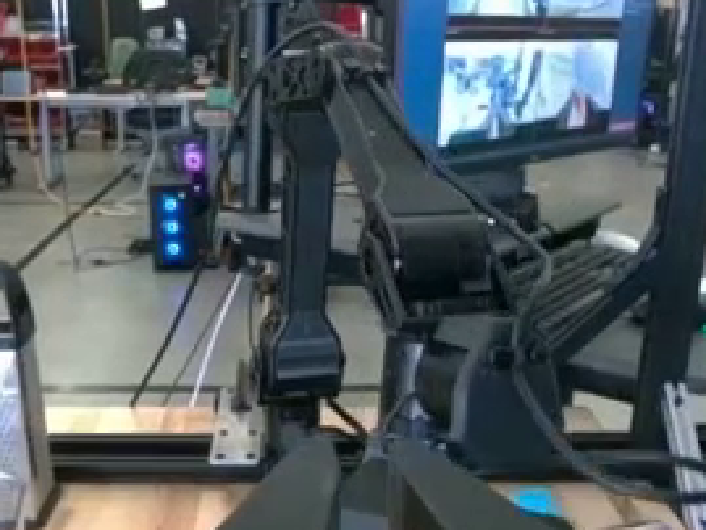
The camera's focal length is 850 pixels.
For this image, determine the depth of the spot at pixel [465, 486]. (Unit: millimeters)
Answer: 89 mm
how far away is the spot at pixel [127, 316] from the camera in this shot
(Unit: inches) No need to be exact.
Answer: 115 in
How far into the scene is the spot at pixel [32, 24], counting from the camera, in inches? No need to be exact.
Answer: 164 in
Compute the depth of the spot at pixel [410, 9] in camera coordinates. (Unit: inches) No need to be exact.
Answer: 30 in
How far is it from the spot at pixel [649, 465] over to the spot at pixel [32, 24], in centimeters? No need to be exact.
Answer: 415 cm
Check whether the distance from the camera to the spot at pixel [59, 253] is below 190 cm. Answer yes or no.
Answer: no
